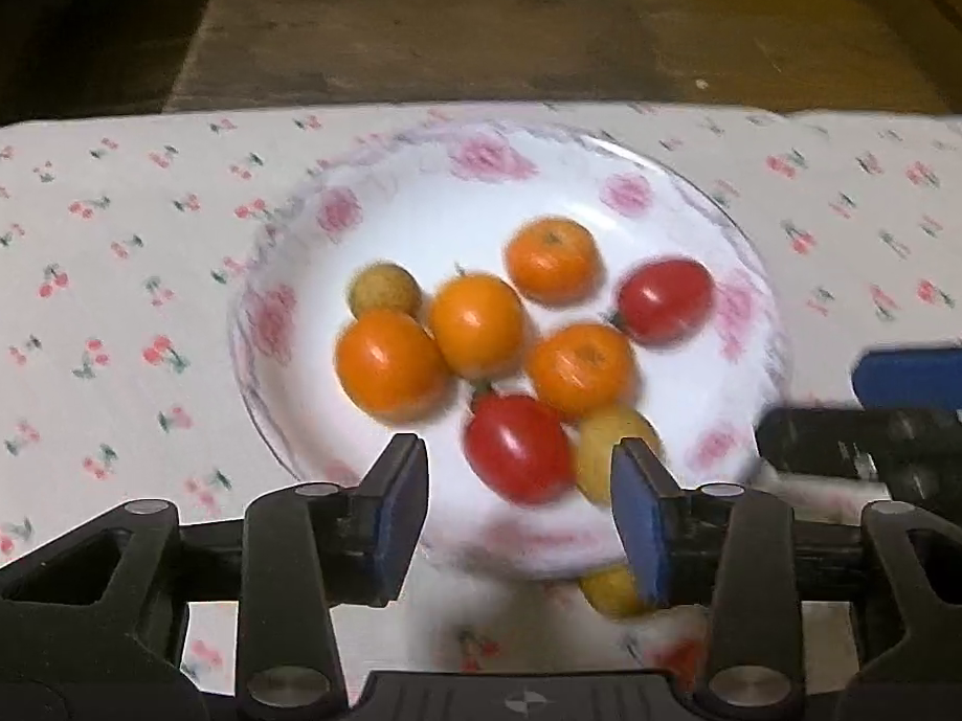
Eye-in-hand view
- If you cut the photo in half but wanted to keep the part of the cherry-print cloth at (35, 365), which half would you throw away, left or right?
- Right.
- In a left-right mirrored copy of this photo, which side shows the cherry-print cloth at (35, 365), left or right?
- Right.
